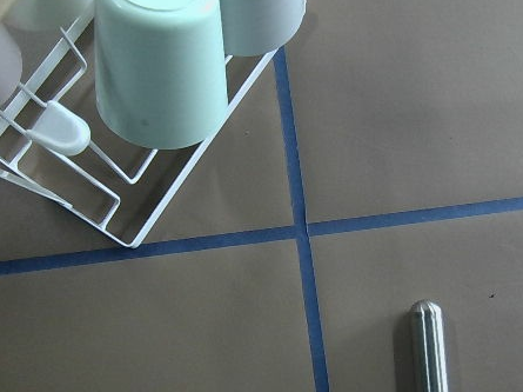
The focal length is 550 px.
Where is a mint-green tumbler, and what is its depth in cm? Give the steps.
Position in the image: (158, 20)
Edges: (96, 58), (223, 58)
Apparent size = 223 − 96 = 127 px
True size ≈ 6.4 cm
Distance = focal length × true size ÷ apparent size = 550 × 6.4 ÷ 127 = 27.7 cm
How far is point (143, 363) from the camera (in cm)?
39.1
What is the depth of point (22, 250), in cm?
39.3
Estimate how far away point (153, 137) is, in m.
0.304
